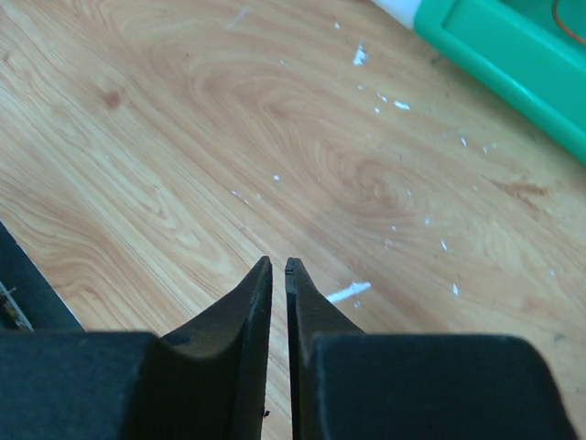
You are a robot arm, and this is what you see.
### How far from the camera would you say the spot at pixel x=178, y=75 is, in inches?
Approx. 10.4 inches.

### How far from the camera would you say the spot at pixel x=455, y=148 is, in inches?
Approx. 7.8 inches.

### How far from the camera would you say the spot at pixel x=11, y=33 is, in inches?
Approx. 13.1 inches.

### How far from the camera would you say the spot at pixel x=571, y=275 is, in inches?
Approx. 6.6 inches.

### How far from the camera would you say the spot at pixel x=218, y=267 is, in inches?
Approx. 8.5 inches.

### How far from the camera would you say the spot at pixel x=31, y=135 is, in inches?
Approx. 11.4 inches.

